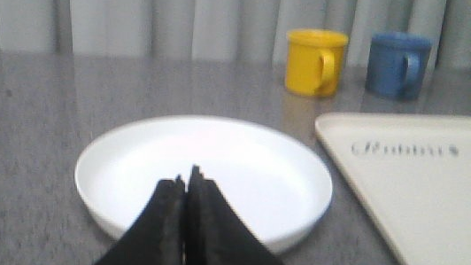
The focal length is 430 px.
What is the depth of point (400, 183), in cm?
34.2
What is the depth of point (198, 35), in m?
0.710
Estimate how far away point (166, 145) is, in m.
0.394
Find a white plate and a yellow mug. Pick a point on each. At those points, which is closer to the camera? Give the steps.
White plate: pixel (273, 180), depth ~ 34.8 cm
Yellow mug: pixel (314, 60), depth ~ 53.9 cm
Depths: 34.8 < 53.9
Answer: white plate
